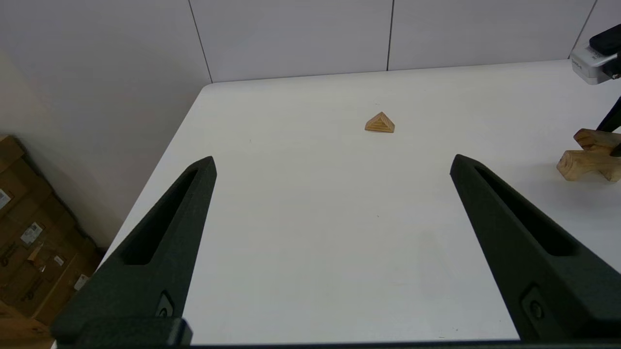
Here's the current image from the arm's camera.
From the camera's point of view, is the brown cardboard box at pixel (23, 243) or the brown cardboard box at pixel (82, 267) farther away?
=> brown cardboard box at pixel (82, 267)
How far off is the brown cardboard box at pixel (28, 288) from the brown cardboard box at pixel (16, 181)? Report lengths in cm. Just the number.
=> 32.9
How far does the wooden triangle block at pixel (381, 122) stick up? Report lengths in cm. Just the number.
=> 2.0
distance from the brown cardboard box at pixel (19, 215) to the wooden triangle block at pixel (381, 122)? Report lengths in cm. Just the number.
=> 105.5
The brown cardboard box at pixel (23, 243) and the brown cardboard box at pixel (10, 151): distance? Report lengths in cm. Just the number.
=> 26.9
